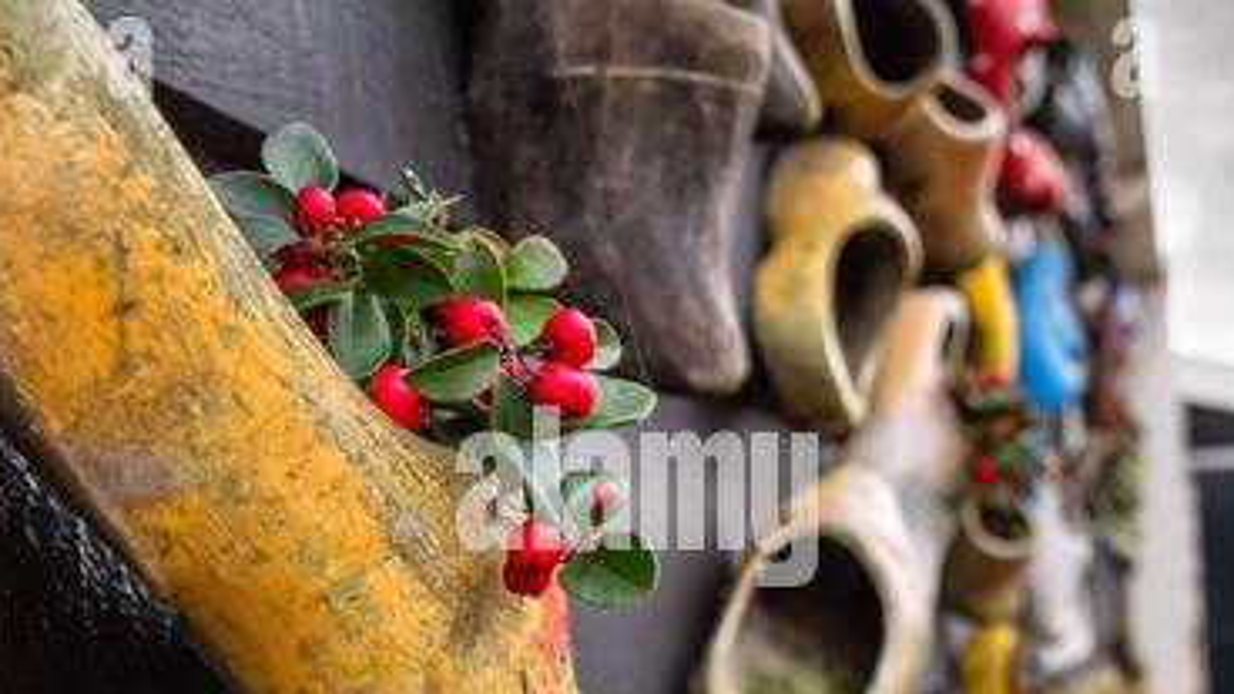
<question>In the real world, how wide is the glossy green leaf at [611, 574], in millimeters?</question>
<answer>15 millimeters.</answer>
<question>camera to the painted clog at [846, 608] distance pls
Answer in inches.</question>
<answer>37.9 inches.</answer>
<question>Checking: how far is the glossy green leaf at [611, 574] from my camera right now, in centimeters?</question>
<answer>50.9 centimeters.</answer>
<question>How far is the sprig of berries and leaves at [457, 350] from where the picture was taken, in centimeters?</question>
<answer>49.7 centimeters.</answer>
